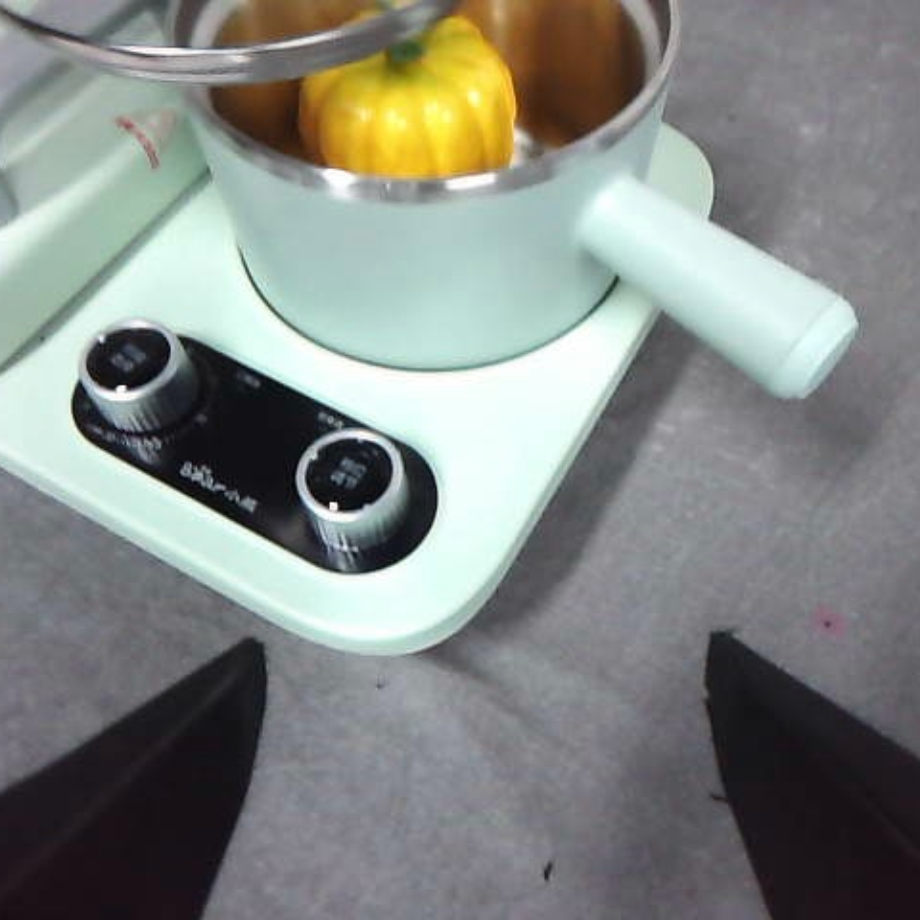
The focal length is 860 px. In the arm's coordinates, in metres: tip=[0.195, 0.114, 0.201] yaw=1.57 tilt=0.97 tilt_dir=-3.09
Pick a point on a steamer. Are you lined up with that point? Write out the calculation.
Steamer: at (430, 213)
Spot straight below the gripper: (515, 873)
Offset right in the image ≈ -0.020 m
Offset up in the image ≈ 0.145 m
Image right, in the arm's axes = (cos(yaw), sin(yaw)) = (cos(1.57), sin(1.57)) = (0.001, 1.000)
Image up, in the arm's axes = (-sin(yaw), cos(yaw)) = (-1.000, 0.001)
Move = offset right × image right + offset up × image up = -0.020 × (0.001, 1.000) + 0.145 × (-1.000, 0.001) = (-0.145, -0.020) m
Target = tip + move = (0.195, 0.114) + (-0.145, -0.020) = (0.050, 0.094) m
Distance to move = √((-0.145)² + (-0.020)²) = 0.146 m
Lined up (within 0.02 m)? 0.146 ≥ 0.02, so no
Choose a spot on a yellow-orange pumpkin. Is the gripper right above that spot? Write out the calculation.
Yellow-orange pumpkin: at (409, 100)
Spot straight below the gripper: (515, 873)
Offset right in the image ≈ -0.032 m
Offset up in the image ≈ 0.228 m
Image right, in the arm's axes = (cos(yaw), sin(yaw)) = (cos(1.57), sin(1.57)) = (0.001, 1.000)
Image up, in the arm's axes = (-sin(yaw), cos(yaw)) = (-1.000, 0.001)
Move = offset right × image right + offset up × image up = -0.032 × (0.001, 1.000) + 0.228 × (-1.000, 0.001) = (-0.228, -0.032) m
Target = tip + move = (0.195, 0.114) + (-0.228, -0.032) = (-0.033, 0.082) m
Distance to move = √((-0.228)² + (-0.032)²) = 0.230 m
Lined up (within 0.02 m)? 0.230 ≥ 0.02, so no
